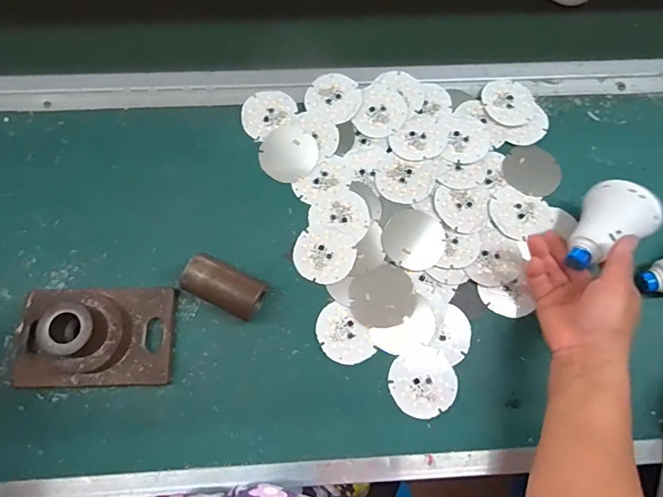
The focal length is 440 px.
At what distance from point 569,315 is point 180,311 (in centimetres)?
34.3

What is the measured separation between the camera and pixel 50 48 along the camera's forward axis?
528 mm

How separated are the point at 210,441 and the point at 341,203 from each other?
25.4 cm

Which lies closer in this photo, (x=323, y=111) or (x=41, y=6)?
(x=323, y=111)

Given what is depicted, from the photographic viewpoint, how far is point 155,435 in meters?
0.39

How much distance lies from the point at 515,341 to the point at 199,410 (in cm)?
30.4

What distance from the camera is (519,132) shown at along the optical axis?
0.48 metres

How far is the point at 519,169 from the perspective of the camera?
0.47 metres

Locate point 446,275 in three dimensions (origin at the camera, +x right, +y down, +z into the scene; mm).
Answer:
(113, 27, 434)

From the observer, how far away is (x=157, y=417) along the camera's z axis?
398mm

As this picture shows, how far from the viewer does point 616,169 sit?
482 millimetres

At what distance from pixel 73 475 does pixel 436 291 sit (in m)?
0.36

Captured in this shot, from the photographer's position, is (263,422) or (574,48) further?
(574,48)

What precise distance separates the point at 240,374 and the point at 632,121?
0.51 m

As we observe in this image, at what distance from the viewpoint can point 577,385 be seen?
13.18 inches

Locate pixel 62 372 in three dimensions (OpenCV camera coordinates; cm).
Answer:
(-23.8, 11.0, 39.0)

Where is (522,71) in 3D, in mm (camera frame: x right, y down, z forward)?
(220, -204, 507)

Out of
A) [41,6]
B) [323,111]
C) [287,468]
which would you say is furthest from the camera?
[41,6]

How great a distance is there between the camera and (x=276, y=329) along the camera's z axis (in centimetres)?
41.8

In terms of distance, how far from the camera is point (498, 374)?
0.42 m

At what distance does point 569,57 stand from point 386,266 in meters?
0.34

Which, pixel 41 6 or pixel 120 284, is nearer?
pixel 120 284

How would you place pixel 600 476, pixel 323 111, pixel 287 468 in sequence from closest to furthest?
pixel 600 476 < pixel 287 468 < pixel 323 111
